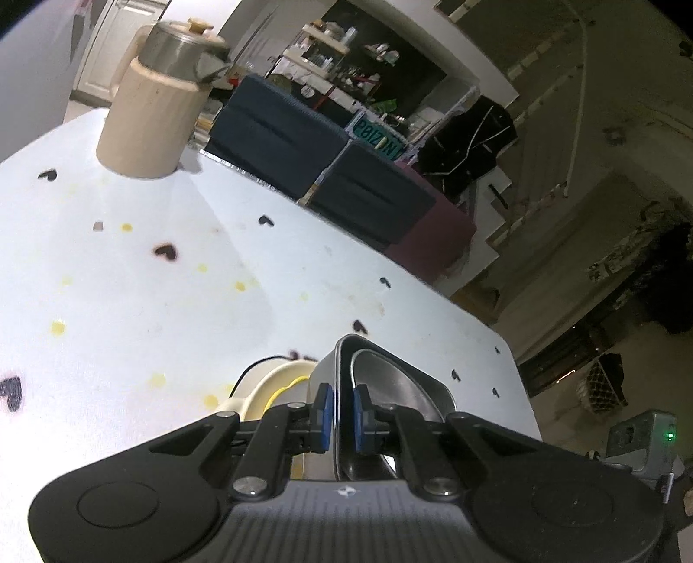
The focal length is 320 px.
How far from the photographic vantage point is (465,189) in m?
2.003

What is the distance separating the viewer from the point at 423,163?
186.4 cm

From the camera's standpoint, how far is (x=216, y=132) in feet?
2.720

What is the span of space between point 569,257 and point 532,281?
0.454 metres

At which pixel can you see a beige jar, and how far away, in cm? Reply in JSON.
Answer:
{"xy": [147, 125], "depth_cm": 32.1}

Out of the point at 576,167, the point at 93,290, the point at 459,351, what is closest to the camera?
the point at 93,290

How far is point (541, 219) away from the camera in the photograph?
7.531ft

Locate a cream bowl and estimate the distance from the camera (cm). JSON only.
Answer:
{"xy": [277, 386], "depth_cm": 24.6}

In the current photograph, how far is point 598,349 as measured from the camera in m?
2.057

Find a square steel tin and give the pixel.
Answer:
(328, 370)

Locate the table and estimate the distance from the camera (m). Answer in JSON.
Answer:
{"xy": [173, 311], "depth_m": 0.320}

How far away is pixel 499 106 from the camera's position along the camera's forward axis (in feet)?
5.041

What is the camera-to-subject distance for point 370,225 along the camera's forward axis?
1118mm

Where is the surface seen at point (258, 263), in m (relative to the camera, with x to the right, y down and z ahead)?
(-0.131, -0.075, 0.453)

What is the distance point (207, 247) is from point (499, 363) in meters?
0.789

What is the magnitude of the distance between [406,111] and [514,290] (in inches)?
77.45

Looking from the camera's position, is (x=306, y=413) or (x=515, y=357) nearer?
(x=306, y=413)

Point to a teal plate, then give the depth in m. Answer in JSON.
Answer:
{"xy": [381, 138], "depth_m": 1.806}

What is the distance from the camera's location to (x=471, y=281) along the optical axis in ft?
9.303

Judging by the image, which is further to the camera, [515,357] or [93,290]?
[515,357]

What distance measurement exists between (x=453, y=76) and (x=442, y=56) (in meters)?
0.255

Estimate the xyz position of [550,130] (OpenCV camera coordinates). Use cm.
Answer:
(143.2, -130.3, 164.3)
